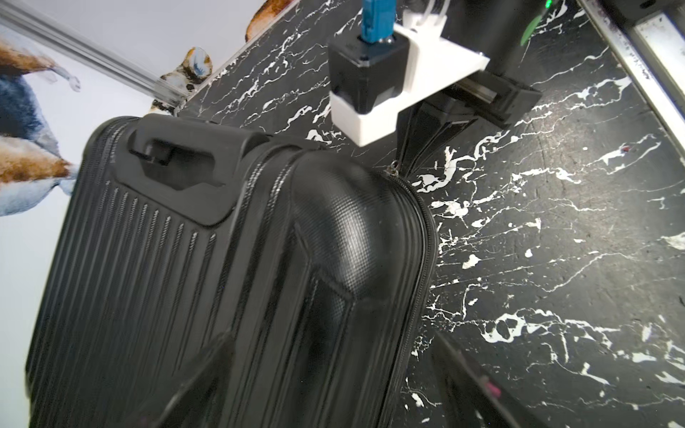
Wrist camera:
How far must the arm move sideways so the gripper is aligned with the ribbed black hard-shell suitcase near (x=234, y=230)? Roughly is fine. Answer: 7 cm left, roughly.
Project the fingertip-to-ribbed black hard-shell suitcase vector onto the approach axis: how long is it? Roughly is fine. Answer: 8 cm.
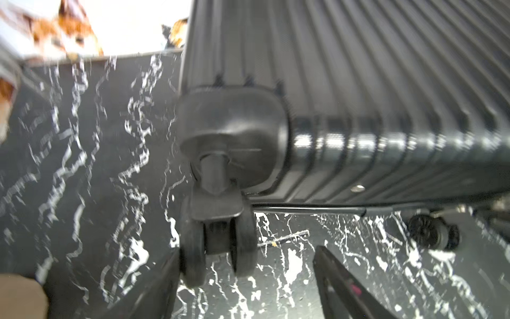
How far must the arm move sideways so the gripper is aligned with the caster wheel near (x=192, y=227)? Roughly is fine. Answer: 3 cm left, roughly.
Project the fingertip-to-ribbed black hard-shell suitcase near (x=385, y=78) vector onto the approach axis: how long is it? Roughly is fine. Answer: 7 cm.
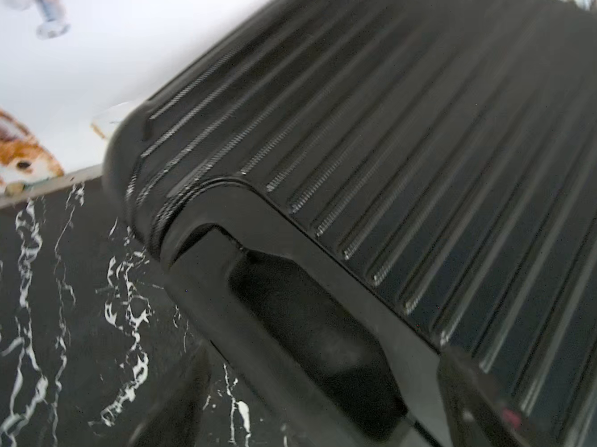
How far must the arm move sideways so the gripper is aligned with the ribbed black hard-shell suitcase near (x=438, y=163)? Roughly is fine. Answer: 6 cm right, roughly.
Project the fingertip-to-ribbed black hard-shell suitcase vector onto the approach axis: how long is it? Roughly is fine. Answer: 9 cm.
